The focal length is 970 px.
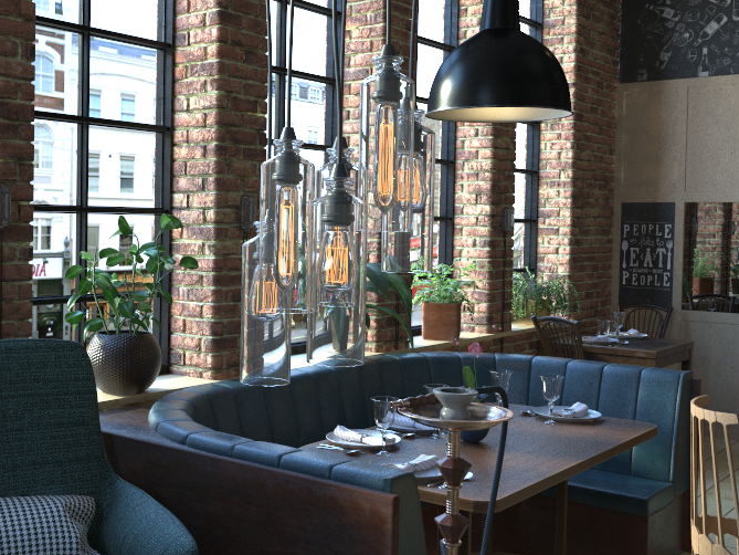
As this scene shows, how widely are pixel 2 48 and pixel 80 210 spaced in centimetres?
79

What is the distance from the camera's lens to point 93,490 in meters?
2.84

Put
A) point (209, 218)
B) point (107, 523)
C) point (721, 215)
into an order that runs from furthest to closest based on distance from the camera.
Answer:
point (721, 215)
point (209, 218)
point (107, 523)

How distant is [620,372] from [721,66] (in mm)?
3396

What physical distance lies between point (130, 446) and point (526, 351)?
3.86 meters

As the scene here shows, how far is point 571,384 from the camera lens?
4743 mm

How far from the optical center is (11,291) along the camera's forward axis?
119 inches

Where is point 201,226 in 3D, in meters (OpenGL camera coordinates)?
(-0.68, 0.21, -3.88)

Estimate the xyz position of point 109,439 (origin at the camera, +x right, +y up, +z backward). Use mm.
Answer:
(-810, -510, -2992)

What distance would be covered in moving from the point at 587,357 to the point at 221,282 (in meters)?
3.15

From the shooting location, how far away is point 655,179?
24.3 feet

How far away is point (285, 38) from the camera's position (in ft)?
15.0

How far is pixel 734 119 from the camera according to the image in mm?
7100

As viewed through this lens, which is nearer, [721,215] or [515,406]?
[515,406]

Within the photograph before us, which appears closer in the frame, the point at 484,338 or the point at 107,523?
the point at 107,523

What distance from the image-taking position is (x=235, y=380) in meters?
3.86

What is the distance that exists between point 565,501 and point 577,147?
11.4 feet

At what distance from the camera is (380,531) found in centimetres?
246

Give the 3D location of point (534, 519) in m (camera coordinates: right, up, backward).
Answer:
(0.71, -1.06, -4.45)

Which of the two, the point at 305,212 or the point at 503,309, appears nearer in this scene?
the point at 305,212

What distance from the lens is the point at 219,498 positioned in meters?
2.75

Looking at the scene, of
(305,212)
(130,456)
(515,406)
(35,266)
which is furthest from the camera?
(515,406)

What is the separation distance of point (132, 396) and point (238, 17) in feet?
5.18
